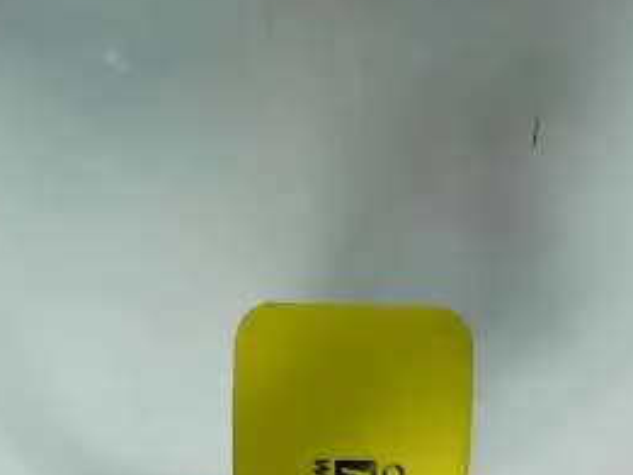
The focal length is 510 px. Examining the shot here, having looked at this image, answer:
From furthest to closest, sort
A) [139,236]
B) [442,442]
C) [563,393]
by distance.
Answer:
[139,236]
[563,393]
[442,442]

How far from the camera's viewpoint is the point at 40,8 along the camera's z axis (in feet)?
0.800

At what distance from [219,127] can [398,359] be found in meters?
0.151

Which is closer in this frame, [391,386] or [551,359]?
[391,386]

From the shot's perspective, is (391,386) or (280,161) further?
(280,161)

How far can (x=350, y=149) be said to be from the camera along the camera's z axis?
210 millimetres

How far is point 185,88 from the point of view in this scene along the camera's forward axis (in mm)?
222

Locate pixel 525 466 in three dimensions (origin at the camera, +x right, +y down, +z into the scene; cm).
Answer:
(8.4, 9.2, 18.0)

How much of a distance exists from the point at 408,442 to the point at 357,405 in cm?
1.2

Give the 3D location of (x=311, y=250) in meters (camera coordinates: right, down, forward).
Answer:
(-0.002, 0.005, 0.203)

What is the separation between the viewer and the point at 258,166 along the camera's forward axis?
212 mm

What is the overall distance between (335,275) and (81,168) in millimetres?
129

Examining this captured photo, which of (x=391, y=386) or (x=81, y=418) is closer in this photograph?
(x=391, y=386)

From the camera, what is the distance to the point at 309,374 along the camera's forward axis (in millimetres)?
96

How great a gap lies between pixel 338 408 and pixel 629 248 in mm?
167

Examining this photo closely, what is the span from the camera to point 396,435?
0.301 ft

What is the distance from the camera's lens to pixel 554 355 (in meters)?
0.187

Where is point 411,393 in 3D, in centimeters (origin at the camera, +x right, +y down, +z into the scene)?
(1.8, 3.0, 9.5)

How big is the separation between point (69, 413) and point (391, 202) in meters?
0.168

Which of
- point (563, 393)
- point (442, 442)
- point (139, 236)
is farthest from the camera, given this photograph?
point (139, 236)

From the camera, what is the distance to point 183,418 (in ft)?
0.642

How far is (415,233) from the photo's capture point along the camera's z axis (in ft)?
0.660

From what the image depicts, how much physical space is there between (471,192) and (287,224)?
0.250ft
